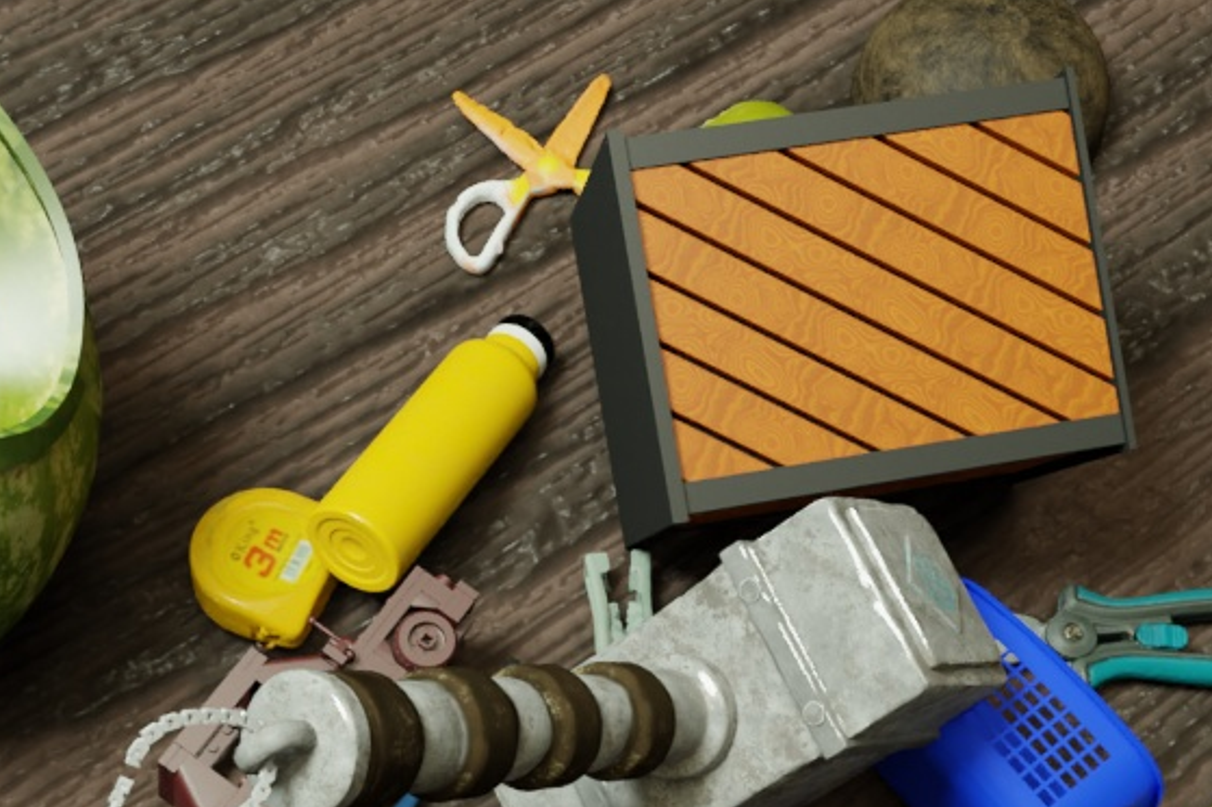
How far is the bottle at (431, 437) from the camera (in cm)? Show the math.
Edges: (542, 329), (329, 573)
Real span across the line of sight ~ 13.3 cm
Span in pixels = sqrt((542 - 329)**2 + (573 - 329)**2) = 324 px
Focal length ~ 1990 px
Distance = focal length * real span / span in pixels = 1990 * 13.3 / 324 = 81.7 cm
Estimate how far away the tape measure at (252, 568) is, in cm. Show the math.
Edges: (264, 487), (264, 648)
Real span across the line of sight ~ 6.5 cm
Span in pixels = 648 - 487 = 161 px
Distance = focal length * real span / span in pixels = 1990 * 6.5 / 161 = 80.3 cm
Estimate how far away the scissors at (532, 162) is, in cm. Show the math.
Edges: (469, 95), (469, 274)
Real span across the line of sight ~ 8.1 cm
Span in pixels = 274 - 95 = 179 px
Distance = focal length * real span / span in pixels = 1990 * 8.1 / 179 = 90.1 cm
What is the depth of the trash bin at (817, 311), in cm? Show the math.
Edges: (592, 347), (1103, 257)
Real span across the line of sight ~ 20.2 cm
Span in pixels = sqrt((1103 - 592)**2 + (347 - 257)**2) = 519 px
Distance = focal length * real span / span in pixels = 1990 * 20.2 / 519 = 77.5 cm
